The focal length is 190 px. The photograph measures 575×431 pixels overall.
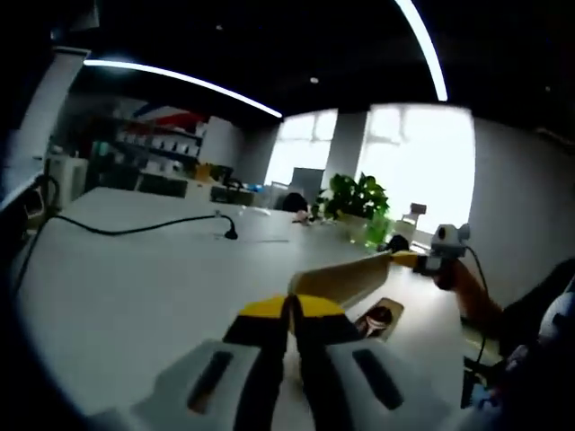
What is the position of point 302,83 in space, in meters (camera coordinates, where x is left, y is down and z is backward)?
(-0.175, -2.333, -2.784)

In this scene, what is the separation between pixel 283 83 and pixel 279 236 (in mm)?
3384

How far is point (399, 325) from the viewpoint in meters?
0.24

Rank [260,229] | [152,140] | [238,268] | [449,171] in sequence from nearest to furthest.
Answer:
[238,268] → [260,229] → [449,171] → [152,140]

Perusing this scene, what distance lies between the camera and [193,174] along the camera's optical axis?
266.3cm

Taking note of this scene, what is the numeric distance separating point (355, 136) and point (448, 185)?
1665 millimetres

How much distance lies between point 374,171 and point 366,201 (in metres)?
1.88

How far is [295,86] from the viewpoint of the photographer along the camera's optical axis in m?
2.97

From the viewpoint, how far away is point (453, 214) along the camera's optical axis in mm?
1664

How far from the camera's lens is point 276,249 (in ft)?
1.71

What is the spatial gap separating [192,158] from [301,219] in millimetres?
4266

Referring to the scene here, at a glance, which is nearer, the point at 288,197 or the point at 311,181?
the point at 288,197

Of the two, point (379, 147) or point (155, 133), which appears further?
point (155, 133)

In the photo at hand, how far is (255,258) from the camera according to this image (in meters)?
0.41

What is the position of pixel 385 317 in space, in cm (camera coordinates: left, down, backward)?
(-14.2, 15.9, -22.8)

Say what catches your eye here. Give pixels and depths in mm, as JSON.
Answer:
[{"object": "cutlery case", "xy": [345, 280], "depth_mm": 171}, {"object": "small wooden tray", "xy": [382, 317], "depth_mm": 226}]

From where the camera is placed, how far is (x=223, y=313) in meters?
0.20

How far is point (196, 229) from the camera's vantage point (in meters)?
0.49
